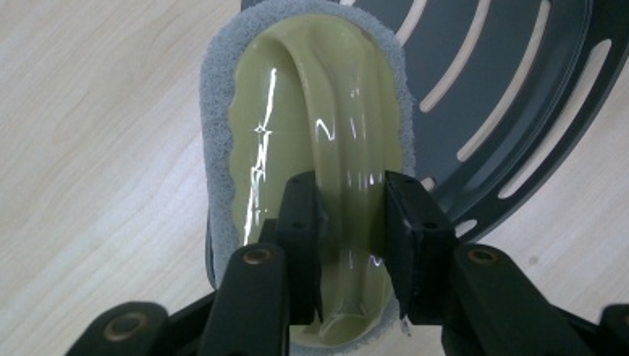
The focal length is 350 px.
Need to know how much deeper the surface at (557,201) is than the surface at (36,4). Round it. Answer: 3 cm
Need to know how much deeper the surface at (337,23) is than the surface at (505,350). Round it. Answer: 5 cm
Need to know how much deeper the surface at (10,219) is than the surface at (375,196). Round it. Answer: 11 cm
